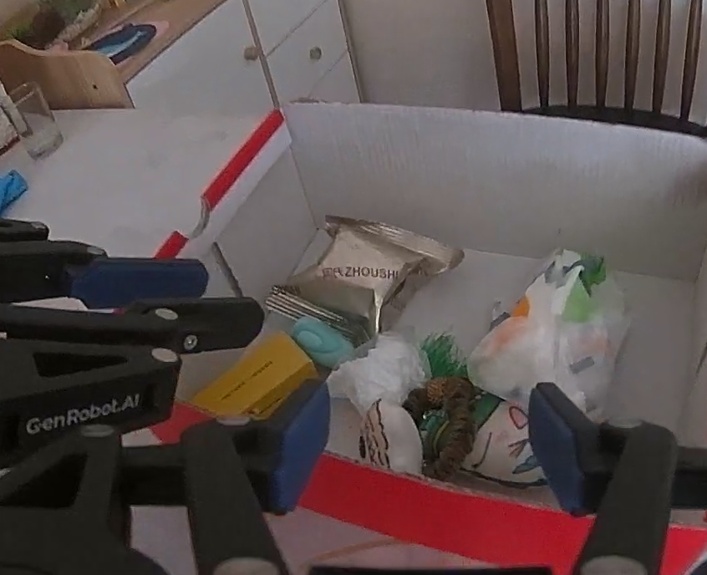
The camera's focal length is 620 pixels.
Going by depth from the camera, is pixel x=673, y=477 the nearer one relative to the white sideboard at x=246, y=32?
yes
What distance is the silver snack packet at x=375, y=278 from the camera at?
It's roughly 370 millimeters from the lens.
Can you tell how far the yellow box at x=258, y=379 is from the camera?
Approximately 348 millimeters.
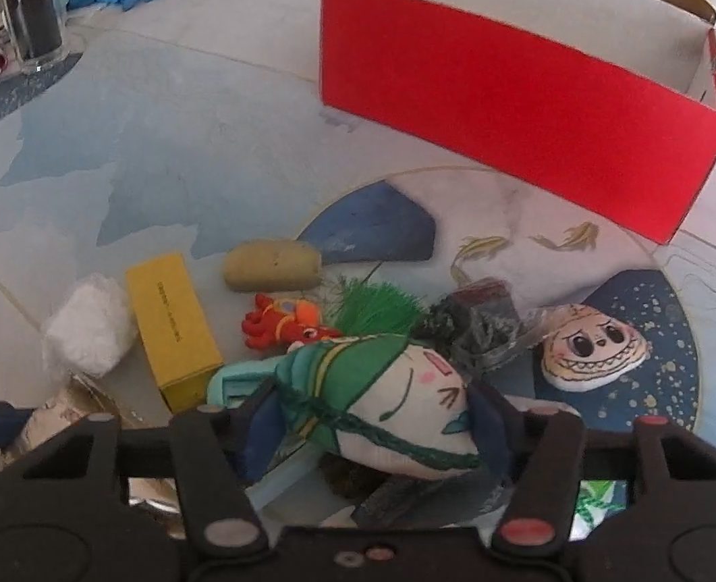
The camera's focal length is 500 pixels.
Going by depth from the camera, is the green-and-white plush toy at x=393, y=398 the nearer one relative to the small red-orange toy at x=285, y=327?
yes
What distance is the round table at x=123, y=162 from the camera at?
It's roughly 333 millimeters from the lens.
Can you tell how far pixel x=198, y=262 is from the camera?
Approximately 277 millimeters.
